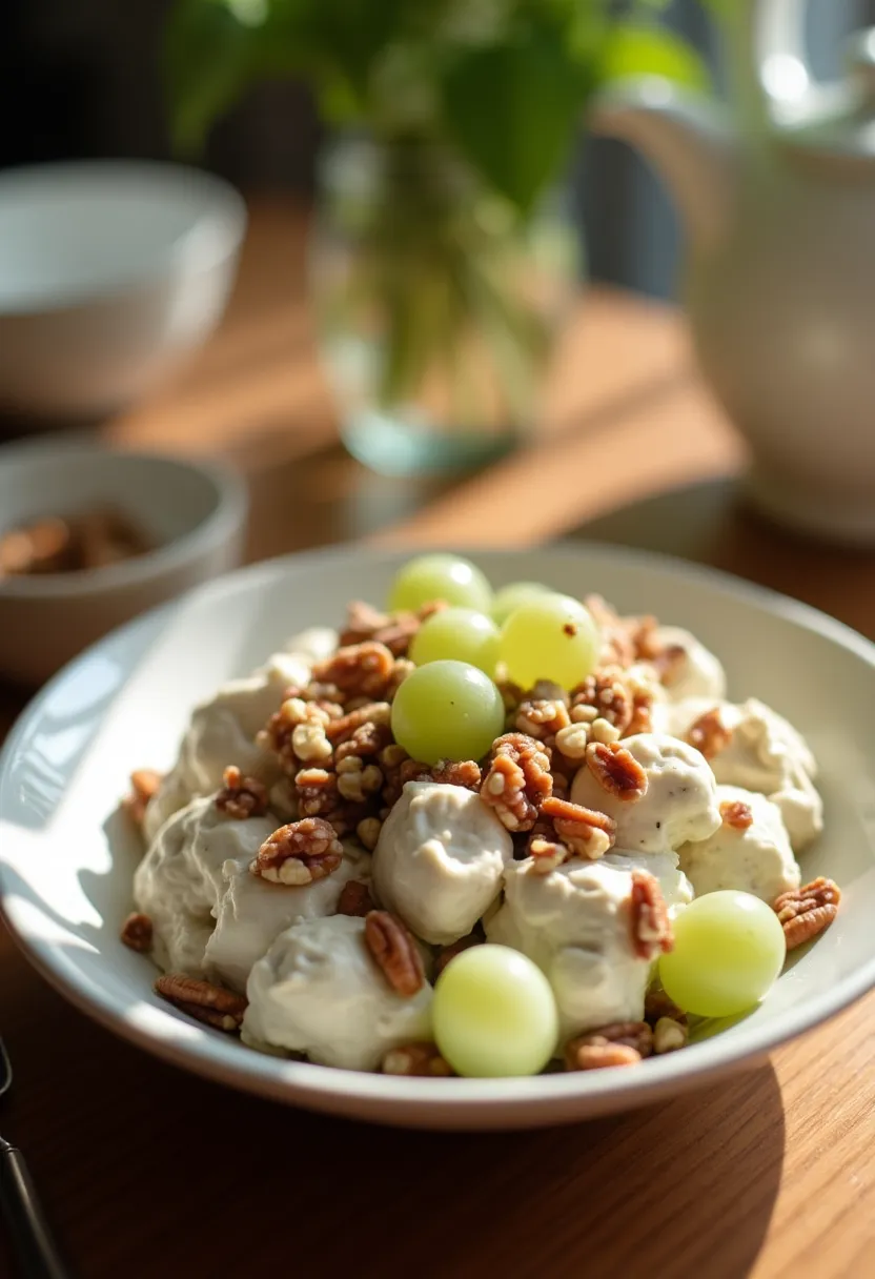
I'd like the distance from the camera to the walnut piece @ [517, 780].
Close to 38.3 centimeters.
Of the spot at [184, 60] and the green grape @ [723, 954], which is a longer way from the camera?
It's the spot at [184, 60].
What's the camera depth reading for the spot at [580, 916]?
Approximately 36.8 centimeters.
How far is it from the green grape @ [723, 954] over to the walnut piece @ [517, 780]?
It's about 5.0 centimeters.
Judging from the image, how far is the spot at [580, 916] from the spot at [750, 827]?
I'd say 4.8 centimeters.
